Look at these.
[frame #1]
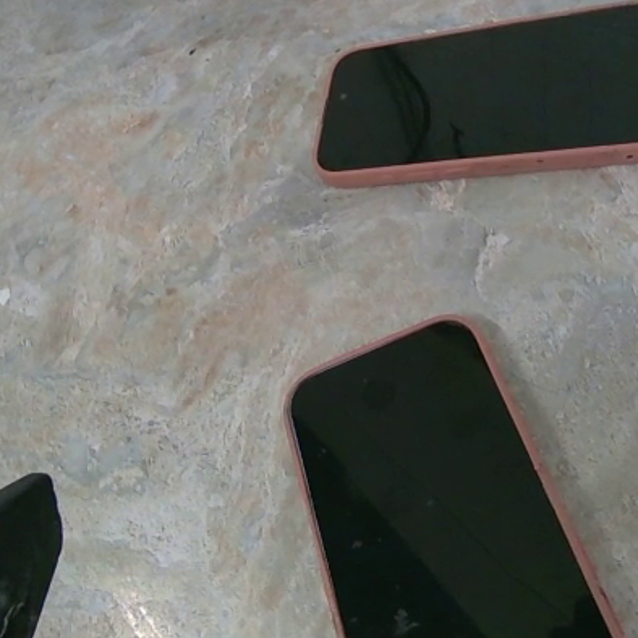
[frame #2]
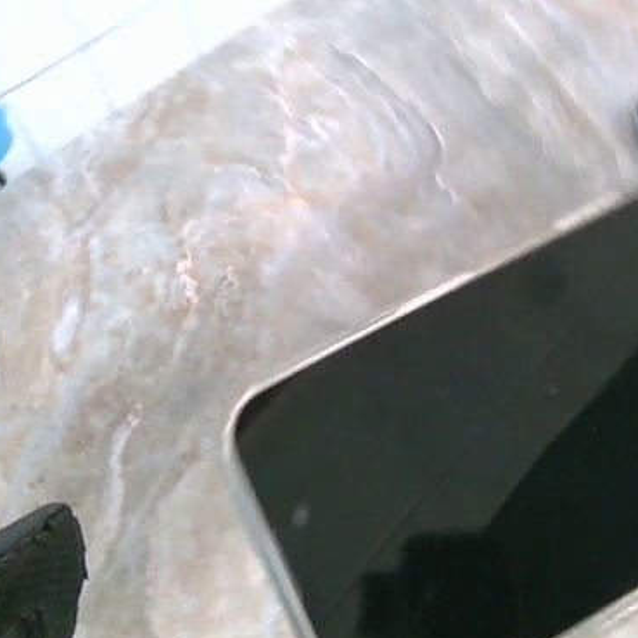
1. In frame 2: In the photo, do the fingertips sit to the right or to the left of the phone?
left
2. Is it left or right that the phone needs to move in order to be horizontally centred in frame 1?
left
